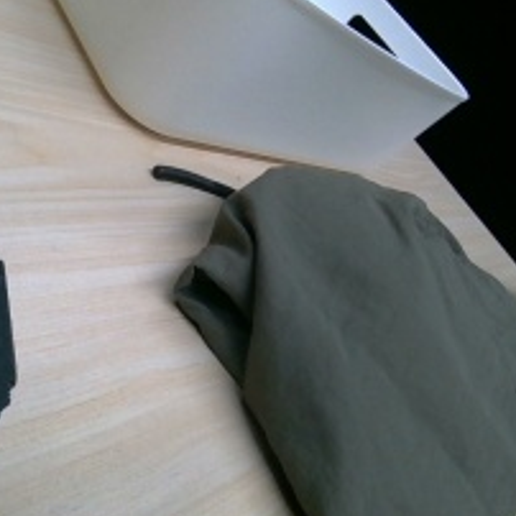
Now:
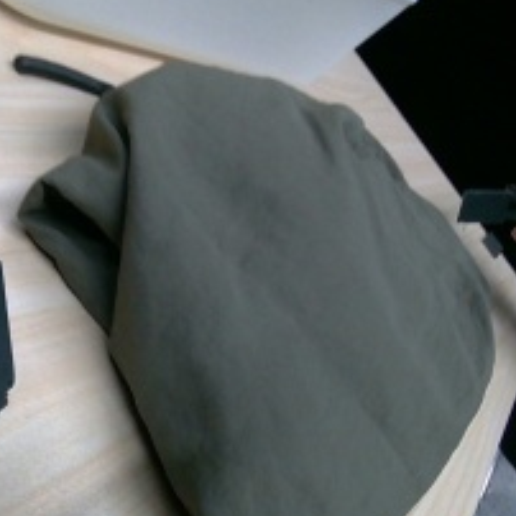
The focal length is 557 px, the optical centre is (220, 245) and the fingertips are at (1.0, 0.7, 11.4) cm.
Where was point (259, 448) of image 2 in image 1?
[367, 472]
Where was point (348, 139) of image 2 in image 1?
[417, 223]
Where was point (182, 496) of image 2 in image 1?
[308, 511]
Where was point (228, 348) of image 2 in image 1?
[340, 394]
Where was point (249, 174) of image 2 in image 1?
[343, 257]
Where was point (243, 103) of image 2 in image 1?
[333, 199]
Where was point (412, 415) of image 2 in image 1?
[487, 459]
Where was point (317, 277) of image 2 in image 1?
[401, 339]
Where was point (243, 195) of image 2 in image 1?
[340, 273]
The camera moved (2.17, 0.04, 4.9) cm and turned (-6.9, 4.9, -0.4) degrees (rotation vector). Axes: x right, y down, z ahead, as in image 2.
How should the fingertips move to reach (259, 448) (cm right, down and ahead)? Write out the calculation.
In image 1: (367, 472)
Lens distortion: small
With the camera's turn undone = (367, 472) rotated by (6.9, -4.9, 0.4) degrees = (311, 395)
Shift in y = 395 - 448 = -53 px
Pixels from centre = 395 - 245 = 150 px
Depth = (focal length * move down - pixels from centre * move ahead) / shift = (557 * 0.04 - 150 * 4.9) / (-53) = (22.28 - 735) / (-53) = -712.72 / (-53) = 13.4 cm
Right of the camera = (x - centre x) * depth / focal length = (259 - 220) * 13.4 / 557 = 0.9 cm
Down from the camera = (y - centre y) * depth / focal length = (448 - 245) * 13.4 / 557 = 4.9 cm
Offset = (right, down, depth) - fingertips = (0.9, 4.9, 13.4) - (1.0, 0.7, 11.4) = (-0.1, 4.2, 2.0) cm
Would the fingertips close on that exact spot? no
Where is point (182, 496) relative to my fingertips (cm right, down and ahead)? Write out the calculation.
In image 1: (308, 511)
Lens distortion: small
With the camera's turn undone = (308, 511) rotated by (6.9, -4.9, 0.4) degrees = (255, 431)
Shift in x = 255 - 182 = 73 px
Pixels from centre = 255 - 220 = 35 px
Depth = (focal length * move right - pixels from centre * move ahead) / shift = (557 * 2.17 - 35 * 4.9) / 73 = (1208.69 - 171.5) / 73 = 1037.19 / 73 = 14.2 cm
Right of the camera = (x - centre x) * depth / focal length = (182 - 220) * 14.2 / 557 = -1.0 cm
Down from the camera = (y - centre y) * depth / focal length = (496 - 245) * 14.2 / 557 = 6.4 cm
Offset = (right, down, depth) - fingertips = (-1.0, 6.4, 14.2) - (1.0, 0.7, 11.4) = (-2.0, 5.7, 2.8) cm
Would the fingertips close on that exact spot? no
